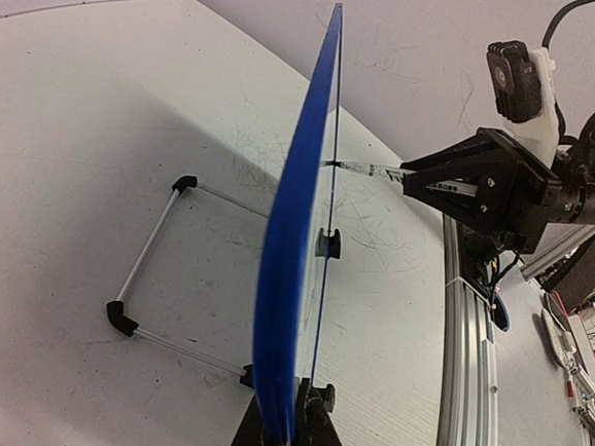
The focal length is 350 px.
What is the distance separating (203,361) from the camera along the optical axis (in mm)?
221

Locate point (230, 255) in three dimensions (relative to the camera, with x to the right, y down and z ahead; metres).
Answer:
(-0.057, 0.027, 0.292)

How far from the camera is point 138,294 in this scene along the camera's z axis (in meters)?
0.222

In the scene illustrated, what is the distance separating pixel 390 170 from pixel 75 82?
32.7cm

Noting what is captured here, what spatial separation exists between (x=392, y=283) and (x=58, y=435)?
36.8 centimetres

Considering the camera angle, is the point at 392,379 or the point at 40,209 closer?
the point at 40,209

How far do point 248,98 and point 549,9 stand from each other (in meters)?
0.595

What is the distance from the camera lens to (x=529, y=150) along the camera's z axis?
21.4 centimetres

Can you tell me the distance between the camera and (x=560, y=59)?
1.642ft

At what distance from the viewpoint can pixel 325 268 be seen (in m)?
0.353

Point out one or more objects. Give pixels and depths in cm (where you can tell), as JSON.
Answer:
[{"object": "wire stand", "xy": [145, 253]}, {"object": "board", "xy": [300, 242], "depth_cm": 5.2}]

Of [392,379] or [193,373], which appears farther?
[392,379]

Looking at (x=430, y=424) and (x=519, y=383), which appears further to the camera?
(x=519, y=383)

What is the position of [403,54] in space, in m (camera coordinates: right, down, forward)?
(0.210, -0.331, 0.617)

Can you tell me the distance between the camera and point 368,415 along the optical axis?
0.875 feet

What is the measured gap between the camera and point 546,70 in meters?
0.176

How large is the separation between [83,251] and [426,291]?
15.78 inches

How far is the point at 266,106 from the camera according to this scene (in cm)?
49.5
